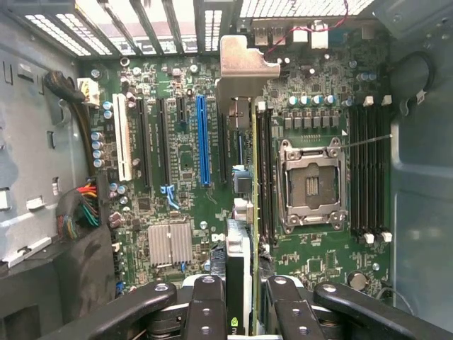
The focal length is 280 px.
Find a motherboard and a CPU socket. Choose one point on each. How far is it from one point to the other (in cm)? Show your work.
Motherboard: pixel (175, 159), depth ≈ 29.4 cm
CPU socket: pixel (312, 173), depth ≈ 30.2 cm
Offset across the image ≈ 14.8 cm
Depth offset = 30.2 − 29.4 = 0.8 cm
Total distance = √(offset across the image² + depth offset²) = √(14.8² + 0.8²) = 14.8 cm
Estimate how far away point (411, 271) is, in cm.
28.8
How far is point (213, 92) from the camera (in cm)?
29.0
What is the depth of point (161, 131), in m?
0.289
